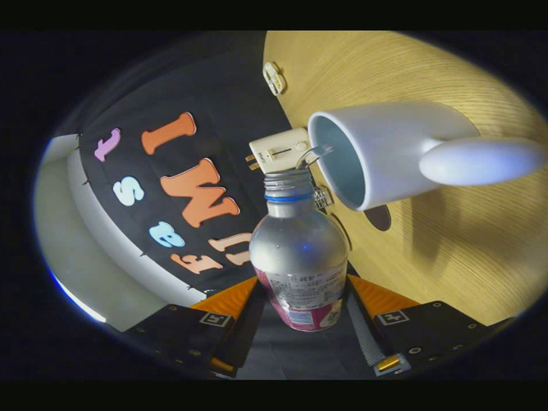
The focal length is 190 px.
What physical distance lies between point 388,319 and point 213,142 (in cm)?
83.3

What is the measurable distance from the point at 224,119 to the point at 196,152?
0.670 ft

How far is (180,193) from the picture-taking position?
2.825 ft

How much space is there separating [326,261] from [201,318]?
0.079 meters

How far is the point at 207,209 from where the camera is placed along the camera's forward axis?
944 millimetres

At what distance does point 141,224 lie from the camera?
0.930m

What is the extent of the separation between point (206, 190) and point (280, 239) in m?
0.846

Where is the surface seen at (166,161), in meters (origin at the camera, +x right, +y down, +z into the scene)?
(-0.506, -0.237, 0.745)

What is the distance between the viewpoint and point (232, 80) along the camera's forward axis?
0.575m

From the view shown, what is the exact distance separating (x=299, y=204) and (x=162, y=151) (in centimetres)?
85.5

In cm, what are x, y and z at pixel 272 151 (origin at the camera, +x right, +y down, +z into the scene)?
(-0.8, -16.4, 47.8)

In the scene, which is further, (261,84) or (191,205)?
(191,205)

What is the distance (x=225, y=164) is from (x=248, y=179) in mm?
141

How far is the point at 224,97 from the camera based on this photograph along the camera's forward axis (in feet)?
2.031

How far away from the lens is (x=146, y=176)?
30.13 inches

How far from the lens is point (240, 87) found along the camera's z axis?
59.8 centimetres

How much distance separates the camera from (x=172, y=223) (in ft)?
3.154

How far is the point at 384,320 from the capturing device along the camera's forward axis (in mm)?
60

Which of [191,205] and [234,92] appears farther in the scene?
[191,205]

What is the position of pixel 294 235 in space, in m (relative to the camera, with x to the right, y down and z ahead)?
(0.011, 0.019, 0.103)

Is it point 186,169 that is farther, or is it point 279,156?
point 186,169
